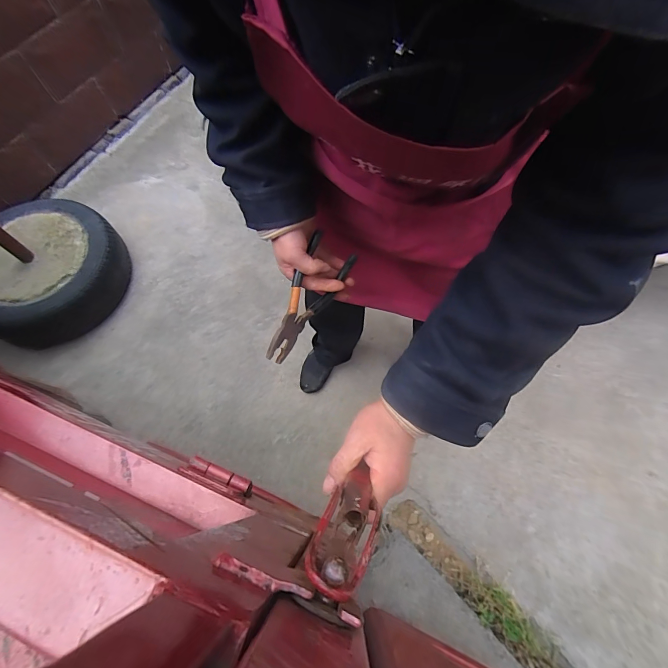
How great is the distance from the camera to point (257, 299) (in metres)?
1.393

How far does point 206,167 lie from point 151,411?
1170 millimetres

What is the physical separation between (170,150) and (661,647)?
2.612m

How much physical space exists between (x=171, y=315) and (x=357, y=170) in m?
1.177

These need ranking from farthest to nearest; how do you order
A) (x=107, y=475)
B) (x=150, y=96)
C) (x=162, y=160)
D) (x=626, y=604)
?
(x=150, y=96) → (x=162, y=160) → (x=626, y=604) → (x=107, y=475)

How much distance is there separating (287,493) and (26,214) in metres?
1.561

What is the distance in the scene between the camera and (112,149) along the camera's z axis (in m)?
1.899

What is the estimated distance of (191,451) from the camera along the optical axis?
1.133 m

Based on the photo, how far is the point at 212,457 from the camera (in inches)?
44.52

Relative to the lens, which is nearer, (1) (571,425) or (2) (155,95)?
(1) (571,425)

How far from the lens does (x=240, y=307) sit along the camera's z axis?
1.394 m

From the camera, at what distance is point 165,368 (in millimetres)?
1300

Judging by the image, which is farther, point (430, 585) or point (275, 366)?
point (275, 366)

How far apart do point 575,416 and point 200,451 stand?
127.3cm

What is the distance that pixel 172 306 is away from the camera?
56.05 inches

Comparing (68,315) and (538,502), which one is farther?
(68,315)

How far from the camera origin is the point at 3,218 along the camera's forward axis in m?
1.415

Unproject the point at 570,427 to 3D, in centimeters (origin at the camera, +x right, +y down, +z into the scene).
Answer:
(79.9, 31.6, 119.0)

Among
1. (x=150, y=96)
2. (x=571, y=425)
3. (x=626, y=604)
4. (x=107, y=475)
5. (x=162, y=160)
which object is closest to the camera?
(x=107, y=475)

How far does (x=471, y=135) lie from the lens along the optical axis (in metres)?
0.197

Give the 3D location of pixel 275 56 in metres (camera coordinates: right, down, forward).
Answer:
(-0.037, -0.174, 0.221)

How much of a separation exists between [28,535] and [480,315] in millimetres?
333

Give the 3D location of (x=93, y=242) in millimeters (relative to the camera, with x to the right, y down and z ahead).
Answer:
(-927, -351, 1357)
